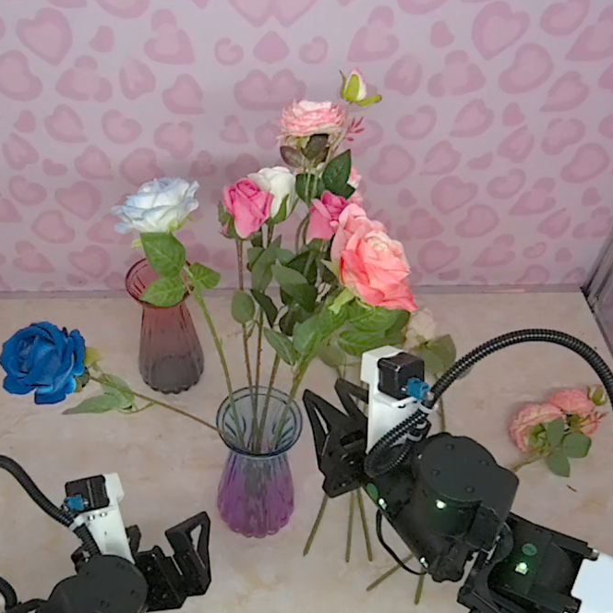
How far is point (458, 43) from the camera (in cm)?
93.6
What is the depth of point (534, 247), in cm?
120.2
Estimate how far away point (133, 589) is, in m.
0.548
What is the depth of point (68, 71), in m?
0.960
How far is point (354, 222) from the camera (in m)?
0.661
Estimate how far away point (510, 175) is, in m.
1.090
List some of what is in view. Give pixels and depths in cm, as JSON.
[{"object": "pale blue white rose", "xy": [157, 208], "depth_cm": 68.4}, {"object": "red grey glass vase", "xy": [172, 354], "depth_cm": 103.3}]
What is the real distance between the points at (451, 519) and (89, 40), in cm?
77.1
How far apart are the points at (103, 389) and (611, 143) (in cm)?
87.1
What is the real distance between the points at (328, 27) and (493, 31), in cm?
22.1
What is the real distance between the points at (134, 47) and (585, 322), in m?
0.879
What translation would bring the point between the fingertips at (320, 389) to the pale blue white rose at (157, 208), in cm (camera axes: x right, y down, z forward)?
-16.3, -18.0, -0.8
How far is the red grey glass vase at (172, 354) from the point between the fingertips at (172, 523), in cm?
34.1
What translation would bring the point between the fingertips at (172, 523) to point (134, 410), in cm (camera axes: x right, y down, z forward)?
-3.1, -12.8, -7.0
